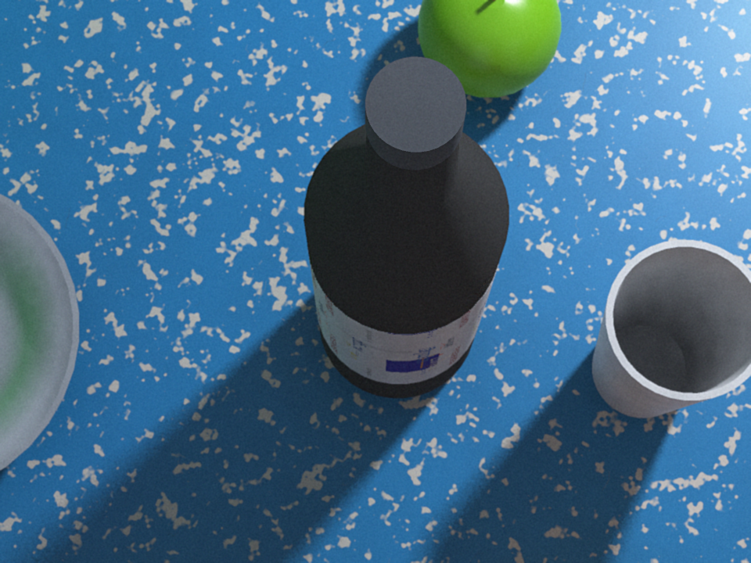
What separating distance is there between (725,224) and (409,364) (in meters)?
0.201

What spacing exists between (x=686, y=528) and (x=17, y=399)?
0.321 m

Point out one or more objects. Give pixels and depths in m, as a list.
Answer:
- bottle (404, 234): 0.524 m

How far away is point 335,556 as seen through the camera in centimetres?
72.3

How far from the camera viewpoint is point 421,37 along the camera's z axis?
74.6 cm

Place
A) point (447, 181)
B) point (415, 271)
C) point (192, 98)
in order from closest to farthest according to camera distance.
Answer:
point (447, 181) → point (415, 271) → point (192, 98)

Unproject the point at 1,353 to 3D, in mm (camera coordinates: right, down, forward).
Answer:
(-179, 34, 741)

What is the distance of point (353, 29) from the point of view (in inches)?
30.95

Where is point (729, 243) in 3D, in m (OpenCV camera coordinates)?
(0.174, -0.019, 0.760)

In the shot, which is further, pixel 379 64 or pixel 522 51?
pixel 379 64

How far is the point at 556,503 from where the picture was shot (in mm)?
729

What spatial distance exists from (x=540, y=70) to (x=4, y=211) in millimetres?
265

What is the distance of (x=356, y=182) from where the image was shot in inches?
20.65

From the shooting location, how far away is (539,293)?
2.472 ft

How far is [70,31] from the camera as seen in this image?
78.5 cm

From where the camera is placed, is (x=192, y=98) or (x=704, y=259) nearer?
(x=704, y=259)

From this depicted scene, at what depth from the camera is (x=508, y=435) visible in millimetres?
737

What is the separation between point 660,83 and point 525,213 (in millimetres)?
98
